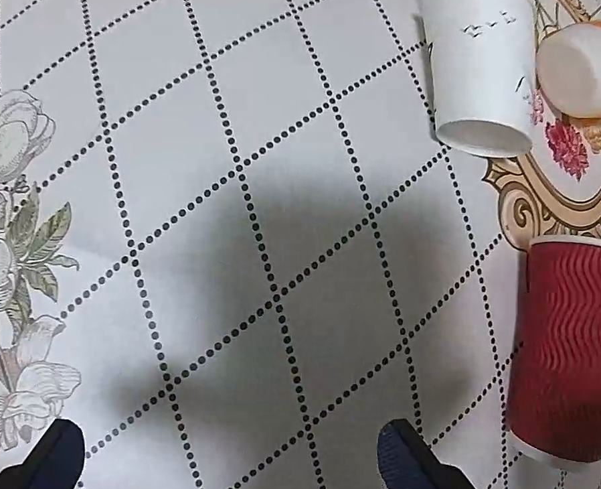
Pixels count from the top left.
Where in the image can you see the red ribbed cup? (576,343)
